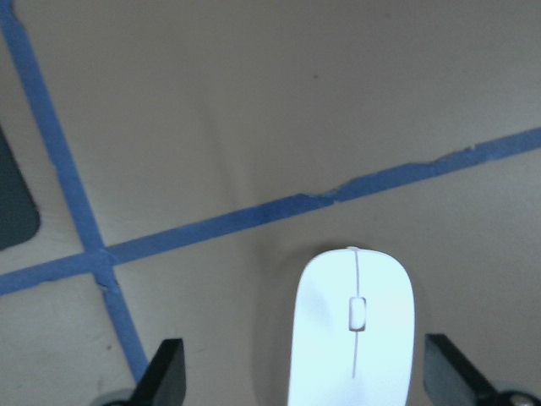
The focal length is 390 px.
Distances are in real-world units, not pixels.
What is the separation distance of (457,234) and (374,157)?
2.31 inches

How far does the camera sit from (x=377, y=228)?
19.1 cm

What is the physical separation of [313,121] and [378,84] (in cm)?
3.3

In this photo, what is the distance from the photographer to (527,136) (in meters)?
0.187

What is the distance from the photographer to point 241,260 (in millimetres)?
190

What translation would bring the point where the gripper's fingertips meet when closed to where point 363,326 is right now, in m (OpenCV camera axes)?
(0.030, -0.001, 0.022)

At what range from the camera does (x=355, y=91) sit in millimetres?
177

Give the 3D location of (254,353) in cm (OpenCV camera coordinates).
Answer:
(-0.9, 7.6, 20.0)

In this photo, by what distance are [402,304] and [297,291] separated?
0.049 metres

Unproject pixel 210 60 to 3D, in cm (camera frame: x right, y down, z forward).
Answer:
(-2.7, -6.2, 17.0)

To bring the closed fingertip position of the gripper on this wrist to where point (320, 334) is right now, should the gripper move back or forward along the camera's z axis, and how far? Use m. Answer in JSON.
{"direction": "forward", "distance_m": 0.023}

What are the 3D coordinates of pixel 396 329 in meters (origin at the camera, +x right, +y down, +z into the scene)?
(0.058, 0.059, 0.184)

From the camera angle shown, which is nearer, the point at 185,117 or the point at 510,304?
the point at 185,117

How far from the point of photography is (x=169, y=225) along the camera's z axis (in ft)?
0.601

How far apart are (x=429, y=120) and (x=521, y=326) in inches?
4.83

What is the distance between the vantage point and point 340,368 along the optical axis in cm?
18.6

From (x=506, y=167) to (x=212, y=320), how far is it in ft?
0.530

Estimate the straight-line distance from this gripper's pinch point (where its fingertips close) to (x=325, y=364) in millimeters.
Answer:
35

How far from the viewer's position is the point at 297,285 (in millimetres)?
195

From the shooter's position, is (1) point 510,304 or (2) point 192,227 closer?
(2) point 192,227

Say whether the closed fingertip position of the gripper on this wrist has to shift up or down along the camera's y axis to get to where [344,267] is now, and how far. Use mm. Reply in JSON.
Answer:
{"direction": "up", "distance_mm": 28}

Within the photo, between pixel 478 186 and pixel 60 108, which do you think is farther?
pixel 478 186

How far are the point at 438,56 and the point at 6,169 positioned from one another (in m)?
0.199

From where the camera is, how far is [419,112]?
7.12 inches

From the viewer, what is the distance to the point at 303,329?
0.183m
